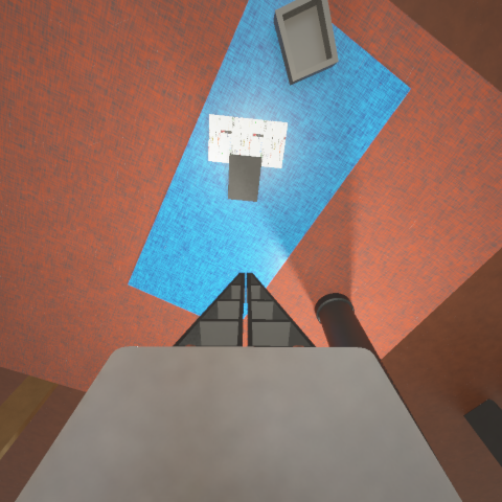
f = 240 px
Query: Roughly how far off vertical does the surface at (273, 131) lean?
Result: 90 deg
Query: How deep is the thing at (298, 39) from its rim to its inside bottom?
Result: 1 in
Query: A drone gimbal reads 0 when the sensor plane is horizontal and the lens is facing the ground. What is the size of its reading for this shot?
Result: 26 deg
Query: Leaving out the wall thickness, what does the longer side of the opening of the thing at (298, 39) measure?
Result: 3 in
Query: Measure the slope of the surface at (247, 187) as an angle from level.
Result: 9 deg
